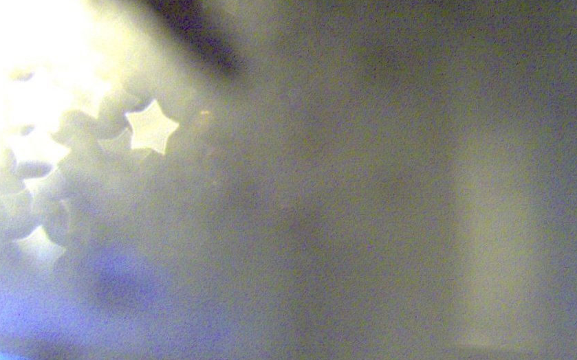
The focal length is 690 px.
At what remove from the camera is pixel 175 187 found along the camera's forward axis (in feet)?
35.5

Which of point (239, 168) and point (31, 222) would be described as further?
point (31, 222)

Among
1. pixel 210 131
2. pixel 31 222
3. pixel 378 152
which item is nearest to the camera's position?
pixel 378 152

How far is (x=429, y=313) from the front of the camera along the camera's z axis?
23.3 ft

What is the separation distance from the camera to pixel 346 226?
827 centimetres

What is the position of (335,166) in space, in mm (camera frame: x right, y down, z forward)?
(580, -158, 8383)

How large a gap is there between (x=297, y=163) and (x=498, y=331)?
11.4 feet

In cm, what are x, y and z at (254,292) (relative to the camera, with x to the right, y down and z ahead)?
(-45, 148, 928)

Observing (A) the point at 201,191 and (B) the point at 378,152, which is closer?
(B) the point at 378,152

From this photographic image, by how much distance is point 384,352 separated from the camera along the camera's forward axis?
798 cm

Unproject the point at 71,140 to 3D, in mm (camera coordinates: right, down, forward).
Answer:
(-3843, -660, 12904)

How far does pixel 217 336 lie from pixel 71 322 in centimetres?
428

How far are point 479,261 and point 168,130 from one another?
18.2ft

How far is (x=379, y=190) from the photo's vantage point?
7.90 meters

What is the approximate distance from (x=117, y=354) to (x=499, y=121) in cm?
768

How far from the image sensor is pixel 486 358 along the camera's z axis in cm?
651

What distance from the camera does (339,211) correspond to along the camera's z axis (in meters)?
8.35

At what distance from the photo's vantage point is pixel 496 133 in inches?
266

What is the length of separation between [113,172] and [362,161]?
5.51 m

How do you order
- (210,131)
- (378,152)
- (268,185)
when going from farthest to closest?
(210,131) > (268,185) > (378,152)

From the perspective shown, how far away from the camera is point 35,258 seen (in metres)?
14.2

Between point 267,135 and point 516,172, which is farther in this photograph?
point 267,135

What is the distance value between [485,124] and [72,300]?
890 cm
